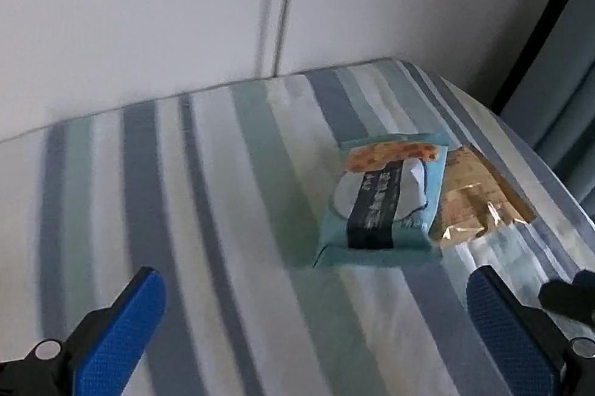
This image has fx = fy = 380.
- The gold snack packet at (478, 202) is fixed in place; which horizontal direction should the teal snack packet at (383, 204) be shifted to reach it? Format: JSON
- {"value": "right"}
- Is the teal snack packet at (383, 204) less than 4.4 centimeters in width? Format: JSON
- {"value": false}
